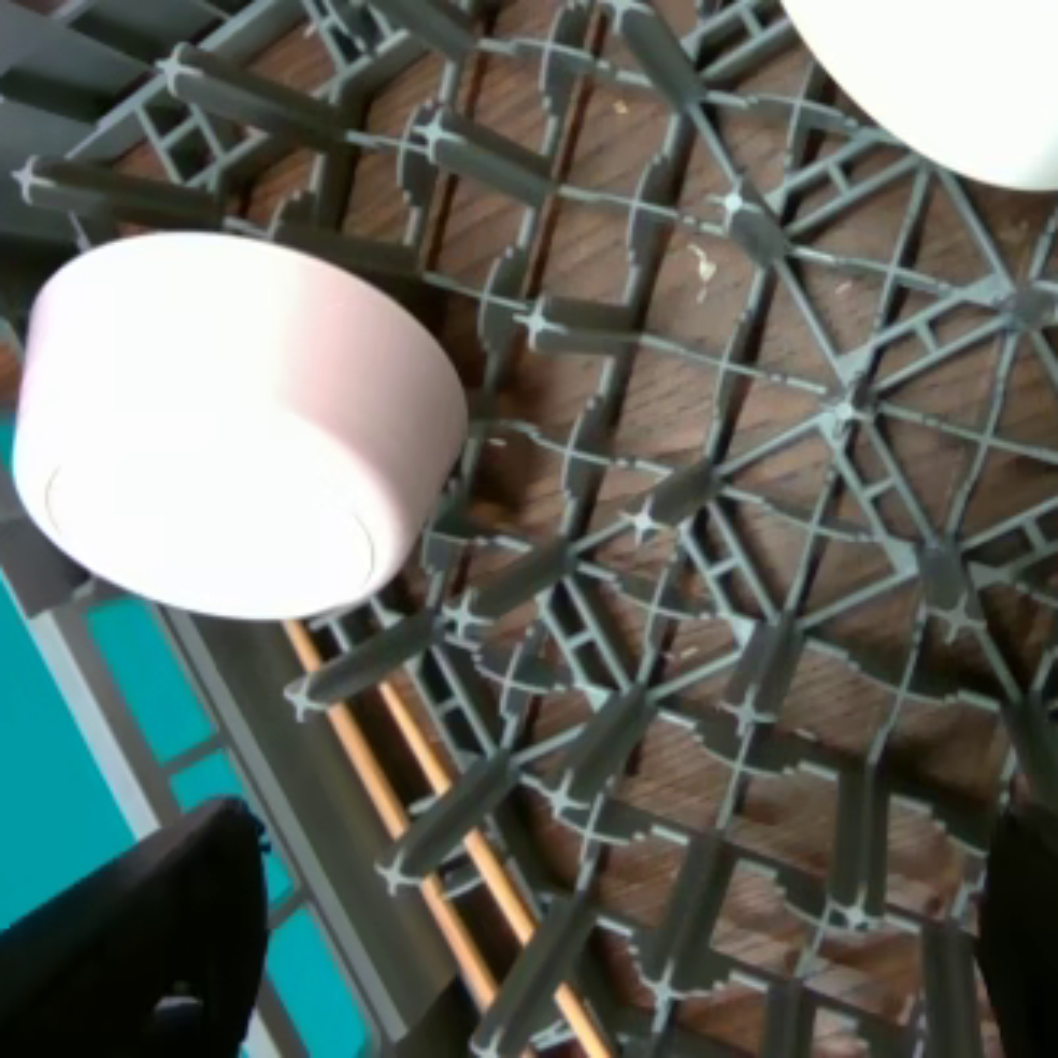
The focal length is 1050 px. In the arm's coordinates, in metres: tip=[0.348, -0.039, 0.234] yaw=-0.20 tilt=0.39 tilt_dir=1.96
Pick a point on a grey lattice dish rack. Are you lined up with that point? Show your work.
Grey lattice dish rack: pixel (933, 514)
Where the gripper would land: (795, 512)
Gap right in the image ≈ 0.040 m
Gap up in the image ≈ 0.000 m
Image right, in the arm's axes = (cos(yaw), sin(yaw)) = (cos(-0.20), sin(-0.20)) = (0.980, -0.199)
Image up, in the arm's axes = (-sin(yaw), cos(yaw)) = (0.199, 0.980)
Move = gap right × image right + gap up × image up = 0.040 × (0.980, -0.199) + 0.000 × (0.199, 0.980) = (0.039, -0.008) m
New position = tip + move = (0.348, -0.039) + (0.039, -0.008) = (0.387, -0.047) m
Distance to move = √(0.039² + (-0.008)²) = 0.040 m
Lined up (within 0.02 m)? 0.040 ≥ 0.02, so no
